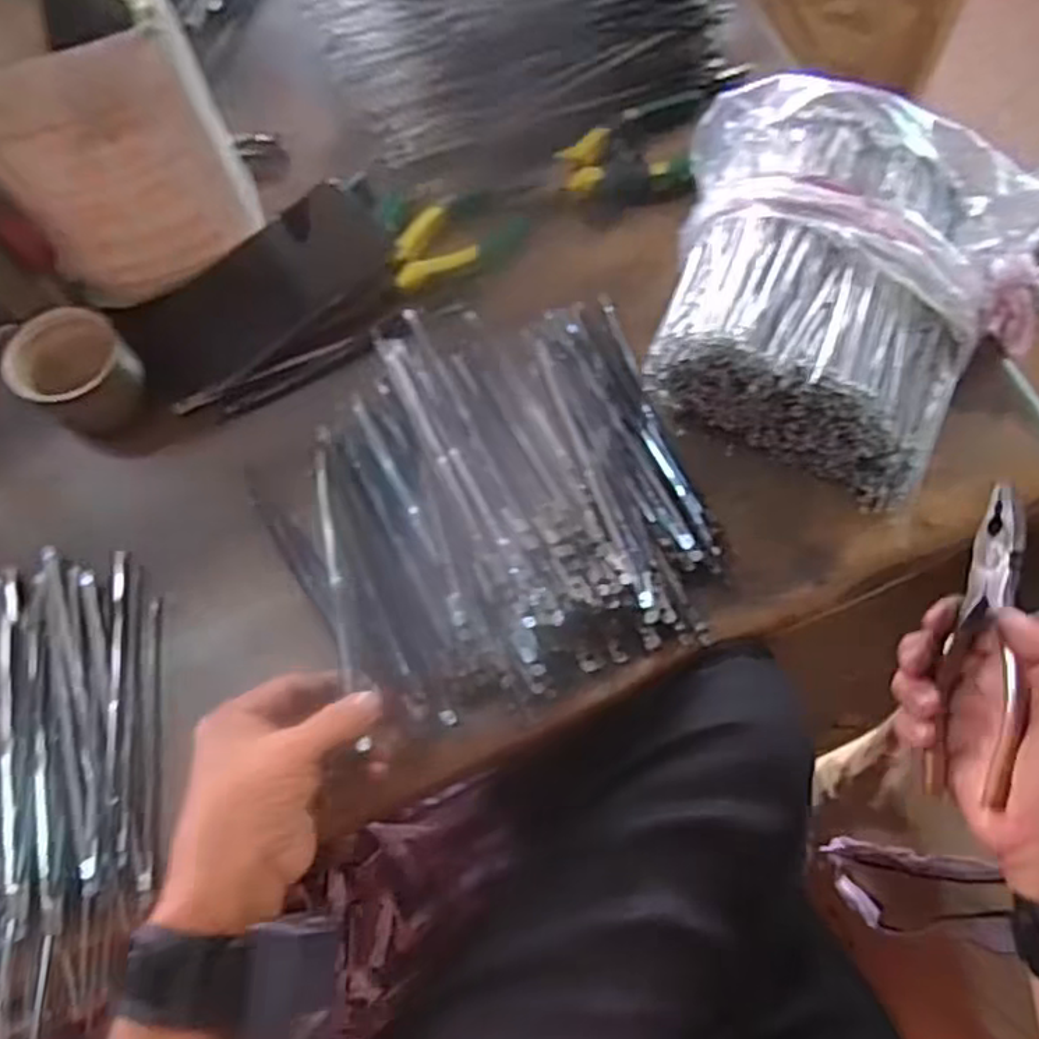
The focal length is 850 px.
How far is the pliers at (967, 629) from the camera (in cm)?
41.5
